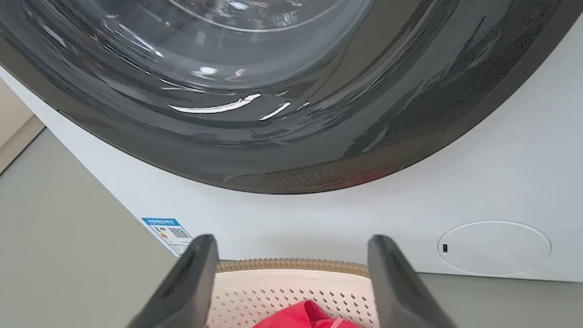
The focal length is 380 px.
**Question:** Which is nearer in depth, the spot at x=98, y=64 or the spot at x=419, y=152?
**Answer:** the spot at x=419, y=152

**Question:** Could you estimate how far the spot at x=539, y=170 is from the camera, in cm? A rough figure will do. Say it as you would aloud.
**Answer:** thirty centimetres

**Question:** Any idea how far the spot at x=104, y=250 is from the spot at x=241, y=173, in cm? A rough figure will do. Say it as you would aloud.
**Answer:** fifty-four centimetres

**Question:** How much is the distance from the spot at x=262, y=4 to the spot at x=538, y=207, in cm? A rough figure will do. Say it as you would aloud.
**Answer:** twenty-nine centimetres

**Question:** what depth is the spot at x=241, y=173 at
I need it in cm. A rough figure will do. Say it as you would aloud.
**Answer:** thirty-five centimetres

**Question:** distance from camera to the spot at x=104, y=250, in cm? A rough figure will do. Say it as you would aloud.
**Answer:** seventy-four centimetres

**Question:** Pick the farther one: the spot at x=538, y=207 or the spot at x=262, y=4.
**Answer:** the spot at x=538, y=207

